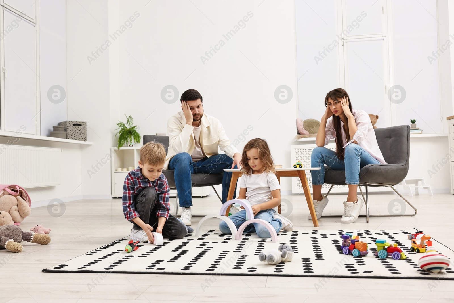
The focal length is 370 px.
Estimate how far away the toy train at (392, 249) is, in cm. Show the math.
Endpoints: (374, 253), (406, 256)
Physical size ≈ 11.9 cm
Size in the image = √((406 - 374)² + (256 - 253)²) = 32 px
Depth = focal length · physical size / size in the image = 370 · 11.9 / 32 = 137.6 cm
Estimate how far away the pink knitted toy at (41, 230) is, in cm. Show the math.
Endpoints: (30, 228), (50, 232)
Physical size ≈ 11.0 cm
Size in the image = √((50 - 30)² + (232 - 228)²) = 20 px
Depth = focal length · physical size / size in the image = 370 · 11.0 / 20 = 203.5 cm
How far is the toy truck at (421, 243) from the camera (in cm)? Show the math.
Endpoints: (408, 238), (430, 238)
Physical size ≈ 9.1 cm
Size in the image = 430 - 408 = 22 px
Depth = focal length · physical size / size in the image = 370 · 9.1 / 22 = 153.0 cm
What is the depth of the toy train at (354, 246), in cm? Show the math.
Endpoints: (341, 245), (367, 245)
Physical size ≈ 10.1 cm
Size in the image = 367 - 341 = 26 px
Depth = focal length · physical size / size in the image = 370 · 10.1 / 26 = 143.7 cm
